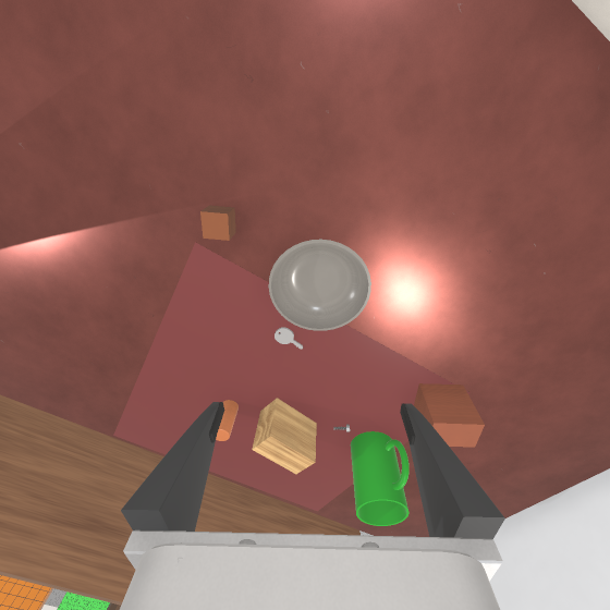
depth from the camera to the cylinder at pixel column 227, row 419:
45.8 cm
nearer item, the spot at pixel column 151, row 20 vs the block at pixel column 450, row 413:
the spot at pixel column 151, row 20
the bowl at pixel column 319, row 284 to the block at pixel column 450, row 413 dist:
24.7 cm
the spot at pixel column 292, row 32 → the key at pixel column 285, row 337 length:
31.9 cm
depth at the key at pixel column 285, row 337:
41.6 cm
